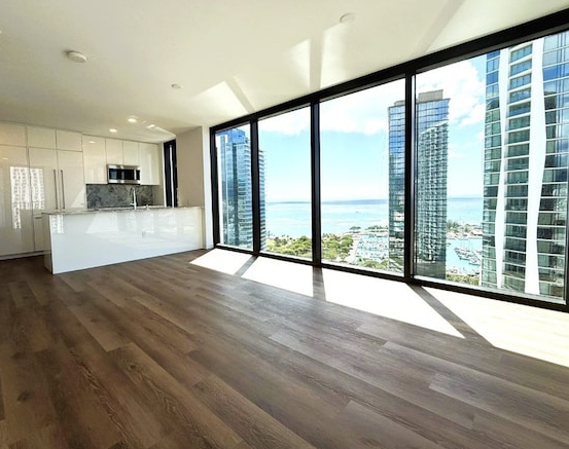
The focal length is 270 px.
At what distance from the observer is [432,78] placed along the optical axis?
288 cm

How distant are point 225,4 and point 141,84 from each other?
1909 millimetres

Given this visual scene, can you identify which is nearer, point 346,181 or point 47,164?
point 346,181

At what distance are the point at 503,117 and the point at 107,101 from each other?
4912mm

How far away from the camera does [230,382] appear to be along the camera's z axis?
60.7 inches

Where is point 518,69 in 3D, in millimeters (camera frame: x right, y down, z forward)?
(2183, -1462, 2452)

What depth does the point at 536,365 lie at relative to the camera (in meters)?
1.66

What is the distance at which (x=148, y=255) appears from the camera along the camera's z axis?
491cm

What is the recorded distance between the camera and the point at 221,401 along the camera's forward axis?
4.61ft

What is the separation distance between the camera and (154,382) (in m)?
1.55

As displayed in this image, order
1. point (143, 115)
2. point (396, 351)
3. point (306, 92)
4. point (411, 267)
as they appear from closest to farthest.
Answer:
point (396, 351)
point (411, 267)
point (306, 92)
point (143, 115)

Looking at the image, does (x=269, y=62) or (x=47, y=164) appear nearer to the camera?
(x=269, y=62)

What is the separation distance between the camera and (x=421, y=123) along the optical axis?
3000 mm

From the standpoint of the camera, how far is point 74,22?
2074mm

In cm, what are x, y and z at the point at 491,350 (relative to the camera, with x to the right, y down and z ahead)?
(136, 83, 181)

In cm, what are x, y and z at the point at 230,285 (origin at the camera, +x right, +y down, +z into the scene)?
(-66, 73, 327)

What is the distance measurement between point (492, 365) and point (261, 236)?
12.2ft

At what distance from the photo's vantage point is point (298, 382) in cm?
154

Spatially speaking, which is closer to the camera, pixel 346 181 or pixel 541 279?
pixel 541 279

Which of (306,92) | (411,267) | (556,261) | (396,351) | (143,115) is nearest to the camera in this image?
(396,351)

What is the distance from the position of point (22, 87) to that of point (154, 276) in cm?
291

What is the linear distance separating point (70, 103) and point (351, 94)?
13.3 feet

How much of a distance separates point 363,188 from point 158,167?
5.51 meters
